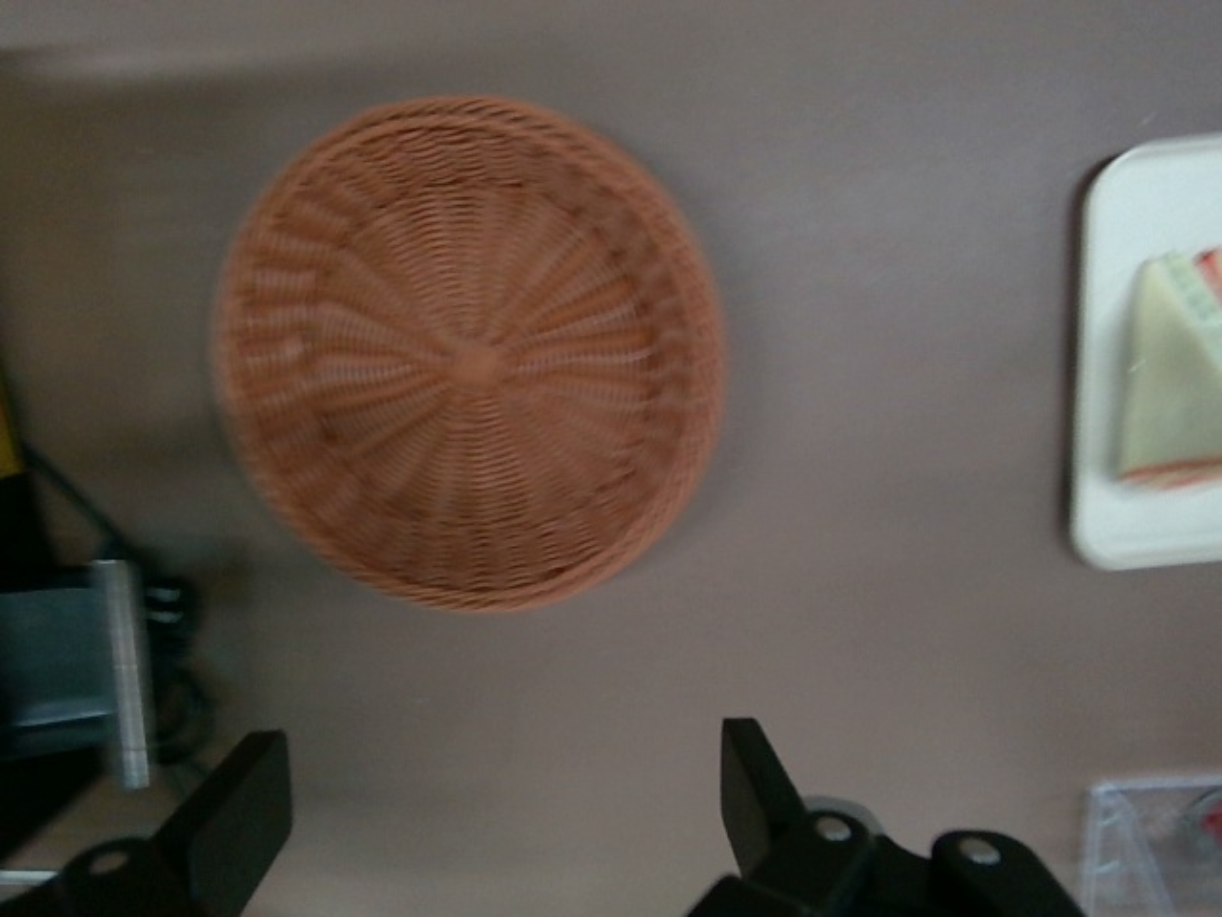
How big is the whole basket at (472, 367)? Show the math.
Actual size ≈ 29.1 cm
Edge pixels: (469, 98), (469, 608)
Apparent size = 608 - 98 = 510 px
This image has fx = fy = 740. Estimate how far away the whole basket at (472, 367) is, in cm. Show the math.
Distance = focal length × actual size / apparent size = 740 × 29.1 / 510 = 42.2 cm
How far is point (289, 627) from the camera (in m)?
0.523
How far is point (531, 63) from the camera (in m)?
0.436
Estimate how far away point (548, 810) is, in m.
0.555
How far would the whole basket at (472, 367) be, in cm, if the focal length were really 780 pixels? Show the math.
Distance = focal length × actual size / apparent size = 780 × 29.1 / 510 = 44.5 cm
